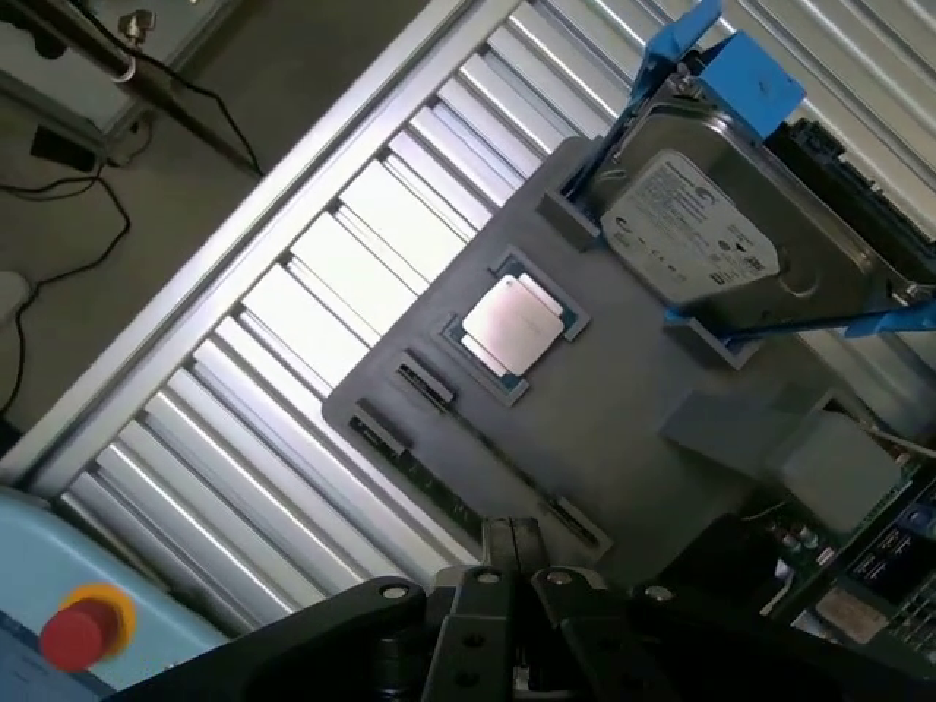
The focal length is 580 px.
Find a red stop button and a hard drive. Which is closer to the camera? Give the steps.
Red stop button: pixel (81, 628), depth ≈ 26.1 cm
Hard drive: pixel (689, 233), depth ≈ 22.7 cm
Compare the depths: 22.7 < 26.1
Closer: hard drive
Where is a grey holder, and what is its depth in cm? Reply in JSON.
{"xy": [613, 440], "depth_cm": 31.1}
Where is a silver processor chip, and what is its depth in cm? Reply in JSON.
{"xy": [514, 323], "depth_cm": 29.8}
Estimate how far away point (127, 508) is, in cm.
32.2
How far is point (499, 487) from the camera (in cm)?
31.2
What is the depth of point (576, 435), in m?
0.311
